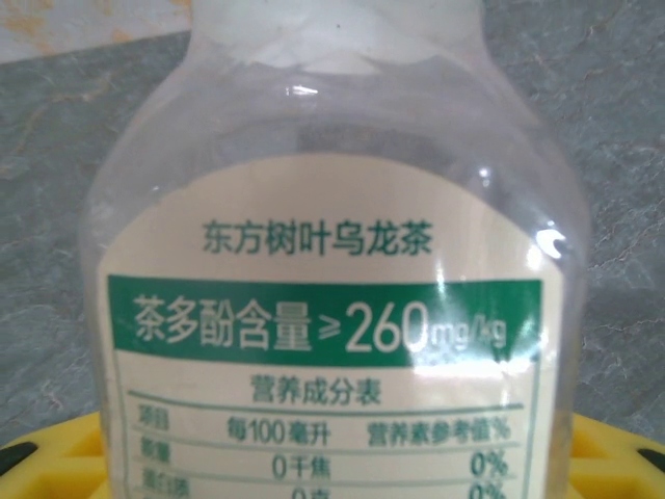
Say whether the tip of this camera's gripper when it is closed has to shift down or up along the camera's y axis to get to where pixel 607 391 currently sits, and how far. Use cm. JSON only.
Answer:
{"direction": "down", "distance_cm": 6.5}

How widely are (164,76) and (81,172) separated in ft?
0.366

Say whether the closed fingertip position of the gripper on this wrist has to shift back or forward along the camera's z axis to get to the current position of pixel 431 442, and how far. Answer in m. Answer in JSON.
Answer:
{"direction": "back", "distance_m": 0.040}

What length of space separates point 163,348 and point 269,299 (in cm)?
1.6

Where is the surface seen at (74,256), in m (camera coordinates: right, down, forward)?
(-0.194, 0.004, 0.310)

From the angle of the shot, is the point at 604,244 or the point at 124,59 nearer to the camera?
the point at 604,244

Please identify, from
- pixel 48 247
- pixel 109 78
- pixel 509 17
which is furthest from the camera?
pixel 509 17

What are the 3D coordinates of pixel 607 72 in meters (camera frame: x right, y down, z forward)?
(0.259, -0.165, 0.374)

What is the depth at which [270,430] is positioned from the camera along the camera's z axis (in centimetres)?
5.2

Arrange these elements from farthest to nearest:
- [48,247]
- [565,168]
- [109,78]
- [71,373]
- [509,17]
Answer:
[509,17] → [109,78] → [565,168] → [48,247] → [71,373]

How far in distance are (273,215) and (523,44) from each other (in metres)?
0.425

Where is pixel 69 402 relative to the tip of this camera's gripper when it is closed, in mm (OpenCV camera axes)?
(-178, 70, 184)

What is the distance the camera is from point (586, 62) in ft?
1.238

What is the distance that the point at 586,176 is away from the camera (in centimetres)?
34.0

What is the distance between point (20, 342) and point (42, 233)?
0.273ft

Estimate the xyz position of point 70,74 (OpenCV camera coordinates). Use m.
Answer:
(-0.231, -0.158, 0.363)

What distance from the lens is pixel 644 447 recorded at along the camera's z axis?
6.4 centimetres

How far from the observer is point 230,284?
54mm

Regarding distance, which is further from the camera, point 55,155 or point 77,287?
point 55,155

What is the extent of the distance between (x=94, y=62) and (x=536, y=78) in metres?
0.403

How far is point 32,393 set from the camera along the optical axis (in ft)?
0.915

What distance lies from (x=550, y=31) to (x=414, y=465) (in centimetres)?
45.9

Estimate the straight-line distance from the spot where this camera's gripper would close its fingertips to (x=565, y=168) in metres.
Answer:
0.328

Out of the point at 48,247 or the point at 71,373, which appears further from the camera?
the point at 48,247

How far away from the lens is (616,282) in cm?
31.1

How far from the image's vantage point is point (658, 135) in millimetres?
354

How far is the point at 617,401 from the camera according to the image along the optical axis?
28.4cm
